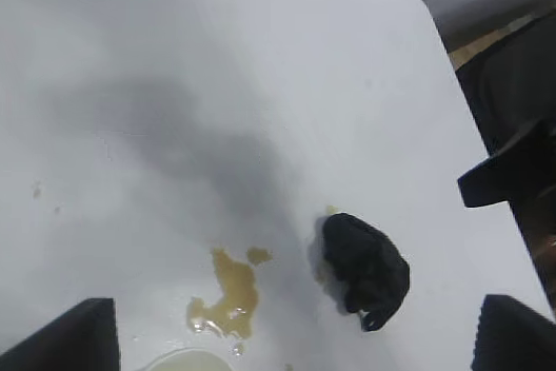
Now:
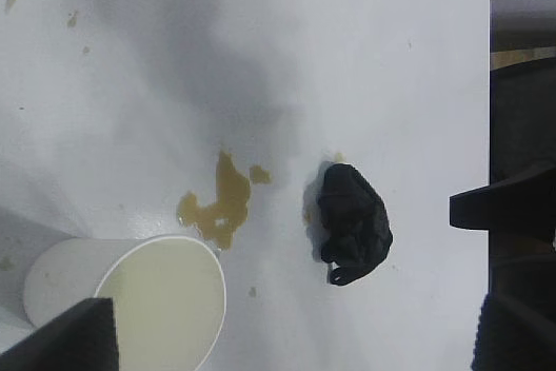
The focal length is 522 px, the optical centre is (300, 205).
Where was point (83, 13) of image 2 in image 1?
[44, 180]
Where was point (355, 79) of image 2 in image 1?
[320, 133]
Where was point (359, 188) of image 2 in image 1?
[358, 231]
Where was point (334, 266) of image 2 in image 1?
[363, 313]
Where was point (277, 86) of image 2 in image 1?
[246, 170]
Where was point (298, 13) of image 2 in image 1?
[243, 98]
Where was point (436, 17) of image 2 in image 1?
[379, 47]
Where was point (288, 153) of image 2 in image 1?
[278, 225]
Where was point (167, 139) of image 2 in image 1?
[157, 258]
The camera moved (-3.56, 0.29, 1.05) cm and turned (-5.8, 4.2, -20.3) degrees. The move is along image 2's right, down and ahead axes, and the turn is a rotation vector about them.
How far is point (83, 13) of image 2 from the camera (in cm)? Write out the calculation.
In image 1: (44, 180)
Lens distortion: small
Without the rotation = (44, 180) rotated by (5.8, -4.2, 20.3) degrees = (26, 26)
Disparity in x = 26 - 83 = -57 px
Pixels from centre = 26 - 300 = -274 px
Depth = (focal length * move right - pixels from centre * move ahead) / disparity = (522 * (-3.56) - (-274) * 1.05) / (-57) = (-1858.32 - (-287.7)) / (-57) = -1570.62 / (-57) = 27.6 cm
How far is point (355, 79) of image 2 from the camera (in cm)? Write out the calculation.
In image 1: (320, 133)
Lens distortion: small
Without the rotation = (320, 133) rotated by (5.8, -4.2, 20.3) degrees = (316, 84)
Disparity in x = 316 - 355 = -39 px
Pixels from centre = 316 - 300 = 16 px
Depth = (focal length * move right - pixels from centre * move ahead) / disparity = (522 * (-3.56) - 16 * 1.05) / (-39) = (-1858.32 - 16.8) / (-39) = -1875.12 / (-39) = 48.1 cm
